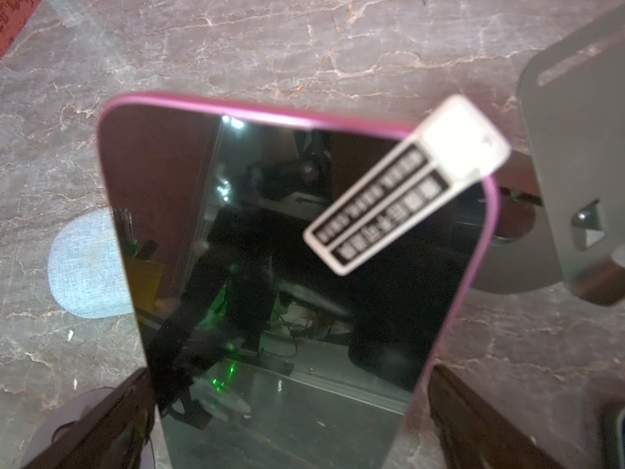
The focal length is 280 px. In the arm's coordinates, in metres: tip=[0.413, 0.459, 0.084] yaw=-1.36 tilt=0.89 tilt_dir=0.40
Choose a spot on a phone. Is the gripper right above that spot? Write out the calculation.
Phone: pixel (294, 284)
Going straight down, the gripper lands at: (283, 384)
Offset right in the image ~ 0.014 m
Offset up in the image ~ 0.021 m
Image right, in the arm's axes = (cos(yaw), sin(yaw)) = (cos(-1.36), sin(-1.36)) = (0.209, -0.978)
Image up, in the arm's axes = (-sin(yaw), cos(yaw)) = (0.978, 0.209)
Move = offset right * image right + offset up * image up = 0.014 * (0.209, -0.978) + 0.021 * (0.978, 0.209) = (0.023, -0.009) m
New position = tip + move = (0.413, 0.459) + (0.023, -0.009) = (0.436, 0.450) m
Length of the move = sqrt(0.023**2 + (-0.009)**2) = 0.025 m
Lined up (within 0.02 m)? 0.025 >= 0.02, so no
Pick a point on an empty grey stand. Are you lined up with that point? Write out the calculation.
Empty grey stand: pixel (603, 153)
Going straight down, the gripper lands at: (283, 384)
Offset right in the image ~ 0.115 m
Offset up in the image ~ 0.068 m
Image right, in the arm's axes = (cos(yaw), sin(yaw)) = (cos(-1.36), sin(-1.36)) = (0.209, -0.978)
Image up, in the arm's axes = (-sin(yaw), cos(yaw)) = (0.978, 0.209)
Move = offset right * image right + offset up * image up = 0.115 * (0.209, -0.978) + 0.068 * (0.978, 0.209) = (0.091, -0.098) m
New position = tip + move = (0.413, 0.459) + (0.091, -0.098) = (0.504, 0.361) m
Length of the move = sqrt(0.091**2 + (-0.098)**2) = 0.134 m
Lined up (within 0.02 m)? 0.134 >= 0.02, so no
